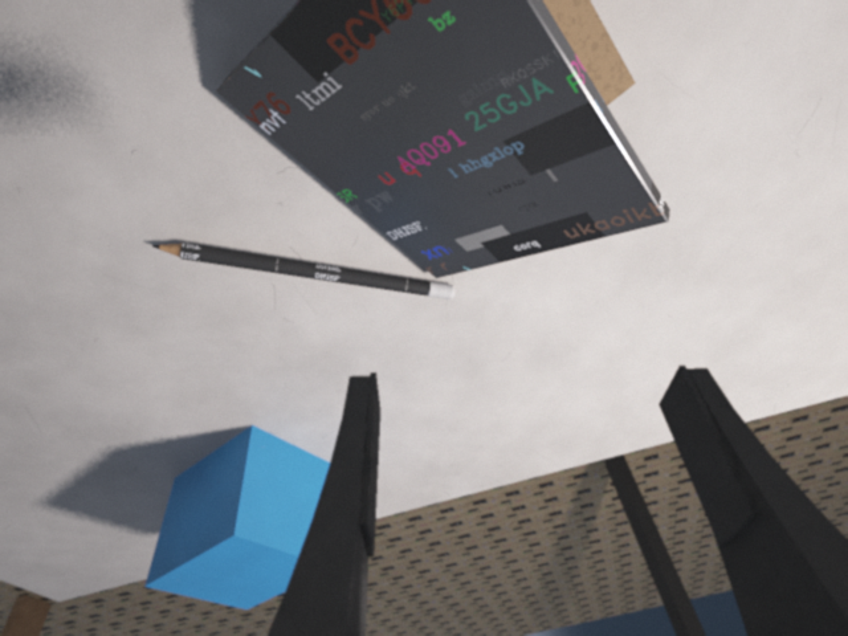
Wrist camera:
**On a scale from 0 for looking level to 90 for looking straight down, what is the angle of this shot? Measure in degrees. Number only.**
47

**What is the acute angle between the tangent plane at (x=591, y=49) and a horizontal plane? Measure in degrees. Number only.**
0

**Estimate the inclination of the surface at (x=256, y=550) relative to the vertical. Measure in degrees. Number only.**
89

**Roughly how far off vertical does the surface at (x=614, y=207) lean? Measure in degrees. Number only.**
59

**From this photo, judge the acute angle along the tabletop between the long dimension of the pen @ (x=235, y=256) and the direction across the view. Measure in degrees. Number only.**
16

